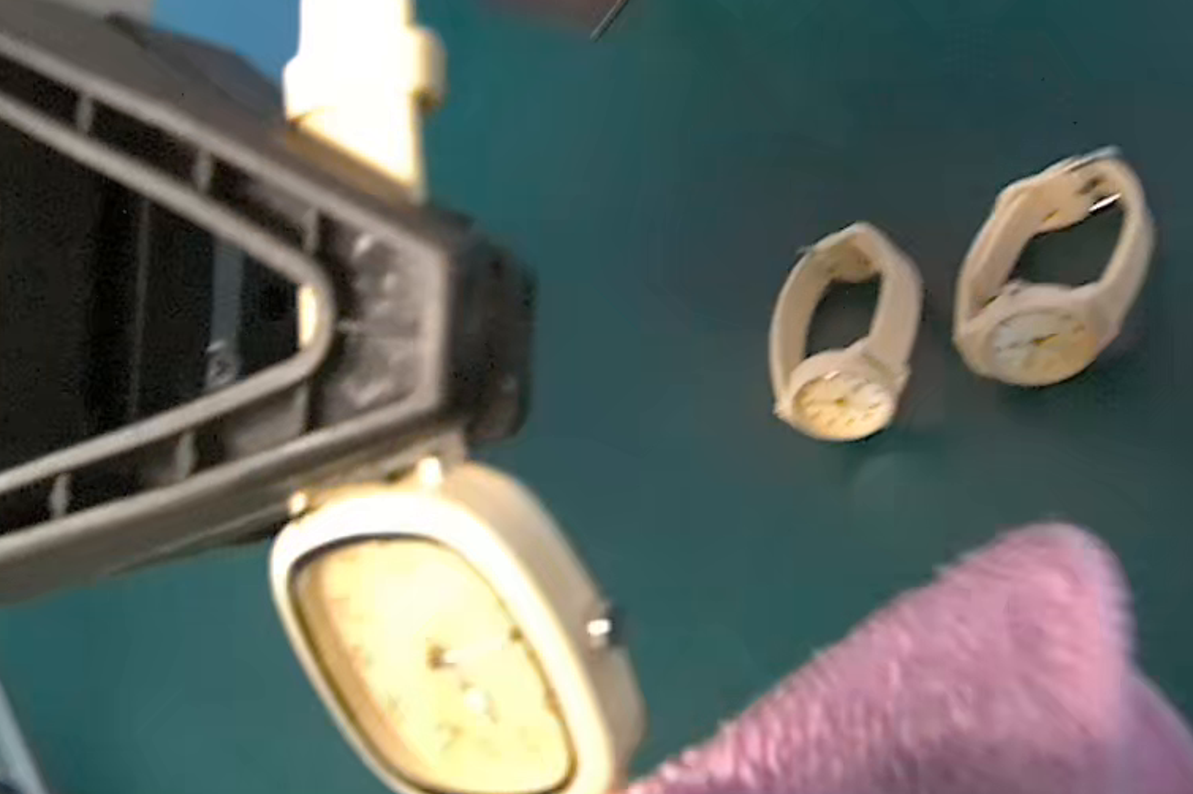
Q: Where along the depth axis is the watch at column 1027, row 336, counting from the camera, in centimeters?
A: 30.1cm.
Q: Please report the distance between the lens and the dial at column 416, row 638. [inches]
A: 3.8in.
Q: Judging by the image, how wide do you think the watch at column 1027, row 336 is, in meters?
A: 0.050m.
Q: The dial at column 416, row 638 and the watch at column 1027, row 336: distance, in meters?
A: 0.249m.
